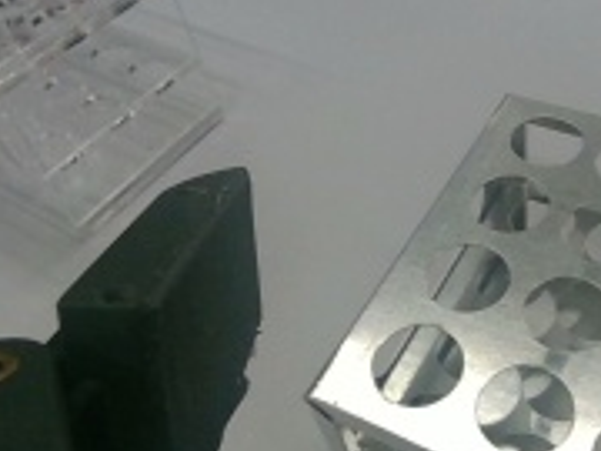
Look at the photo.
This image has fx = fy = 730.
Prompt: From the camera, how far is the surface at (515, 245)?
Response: 157 millimetres, roughly.

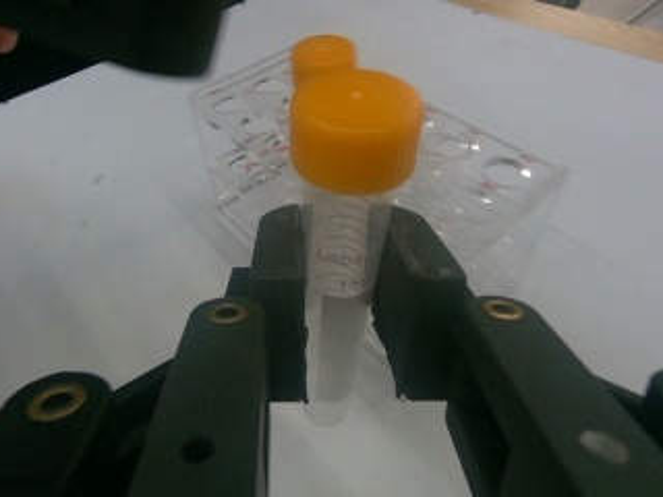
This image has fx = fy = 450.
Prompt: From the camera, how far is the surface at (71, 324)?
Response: 218 millimetres, roughly.

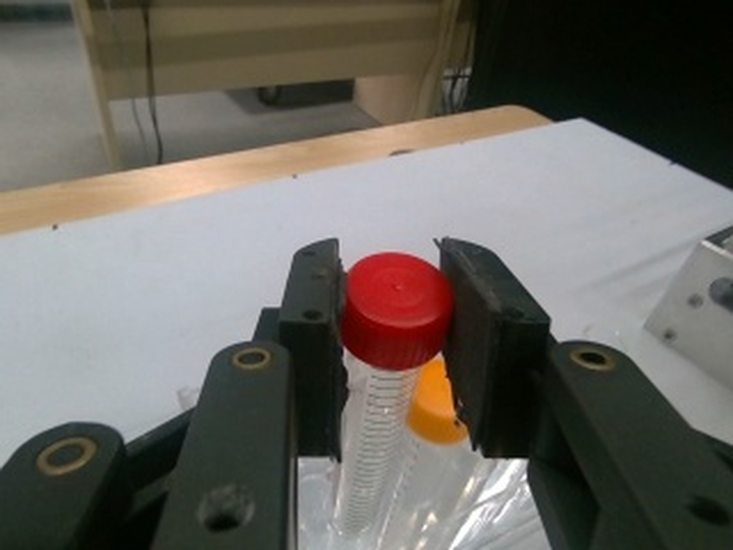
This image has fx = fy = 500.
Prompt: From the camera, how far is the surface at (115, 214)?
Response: 377 millimetres, roughly.

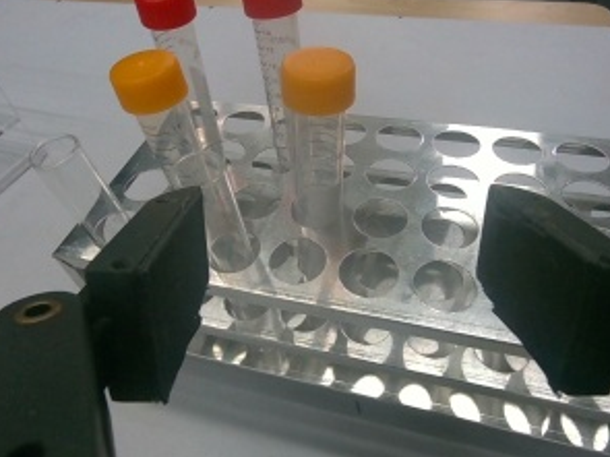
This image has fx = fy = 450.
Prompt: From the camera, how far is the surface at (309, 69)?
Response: 120 millimetres, roughly.

